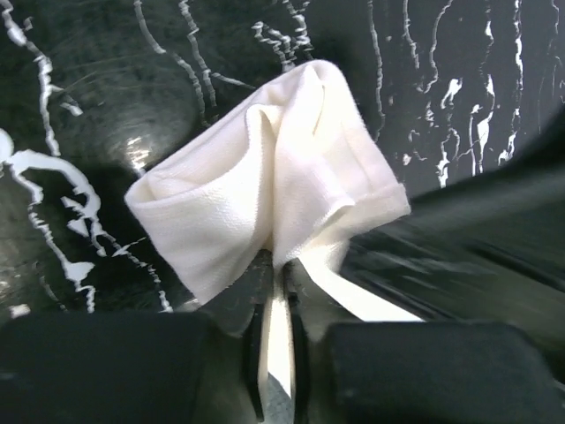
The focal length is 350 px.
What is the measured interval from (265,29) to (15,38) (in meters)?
0.082

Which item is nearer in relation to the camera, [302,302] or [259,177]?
[302,302]

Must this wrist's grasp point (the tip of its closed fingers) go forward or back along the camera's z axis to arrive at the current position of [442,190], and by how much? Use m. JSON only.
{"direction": "forward", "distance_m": 0.074}

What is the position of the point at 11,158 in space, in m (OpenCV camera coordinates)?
(-0.080, -0.017, 0.100)

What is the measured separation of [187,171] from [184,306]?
0.058 meters

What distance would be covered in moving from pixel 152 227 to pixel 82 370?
8.8cm

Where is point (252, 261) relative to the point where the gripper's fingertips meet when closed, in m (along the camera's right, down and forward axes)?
(-0.009, -0.002, -0.022)

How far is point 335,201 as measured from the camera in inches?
4.28

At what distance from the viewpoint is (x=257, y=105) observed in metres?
0.120

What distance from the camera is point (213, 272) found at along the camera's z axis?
124 millimetres

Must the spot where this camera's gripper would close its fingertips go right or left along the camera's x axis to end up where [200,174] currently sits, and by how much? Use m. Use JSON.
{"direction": "left", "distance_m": 0.026}

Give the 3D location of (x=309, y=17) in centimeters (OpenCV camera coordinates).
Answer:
(1.1, -8.3, 14.4)

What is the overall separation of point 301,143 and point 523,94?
0.745 ft

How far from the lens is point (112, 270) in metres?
0.123

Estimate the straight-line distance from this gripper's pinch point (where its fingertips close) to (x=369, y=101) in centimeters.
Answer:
9.1

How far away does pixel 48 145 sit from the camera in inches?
4.12

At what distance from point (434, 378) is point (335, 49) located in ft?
0.501

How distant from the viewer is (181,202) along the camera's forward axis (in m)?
0.109

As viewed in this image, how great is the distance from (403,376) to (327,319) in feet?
0.152

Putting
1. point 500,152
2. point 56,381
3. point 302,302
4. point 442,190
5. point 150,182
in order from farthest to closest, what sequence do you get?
point 500,152 → point 442,190 → point 150,182 → point 302,302 → point 56,381

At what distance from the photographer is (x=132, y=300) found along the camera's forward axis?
0.129 meters

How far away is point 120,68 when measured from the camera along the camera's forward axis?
111 mm

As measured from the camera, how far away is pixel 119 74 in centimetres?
11.1

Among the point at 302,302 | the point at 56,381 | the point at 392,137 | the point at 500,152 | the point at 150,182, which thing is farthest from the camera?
the point at 500,152

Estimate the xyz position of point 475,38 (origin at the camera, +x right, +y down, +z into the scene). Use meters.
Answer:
(0.117, -0.108, 0.207)

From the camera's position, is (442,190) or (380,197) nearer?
(380,197)

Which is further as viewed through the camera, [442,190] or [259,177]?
[442,190]
